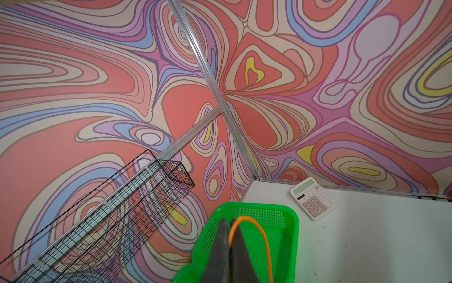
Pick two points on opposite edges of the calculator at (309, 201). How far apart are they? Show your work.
Physical size ≈ 12.0 cm
Opposite edges: (302, 208), (323, 189)
Size in the image = √((323 − 302)² + (208 − 189)²) = 28 px
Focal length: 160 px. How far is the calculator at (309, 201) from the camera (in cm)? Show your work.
Depth = focal length × physical size / size in the image = 160 × 12.0 / 28 = 68.6 cm
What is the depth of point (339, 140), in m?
0.60
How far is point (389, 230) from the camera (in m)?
0.48
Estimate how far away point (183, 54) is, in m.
0.69
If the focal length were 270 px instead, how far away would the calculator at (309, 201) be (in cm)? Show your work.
Depth = focal length × physical size / size in the image = 270 × 12.0 / 28 = 115.7 cm
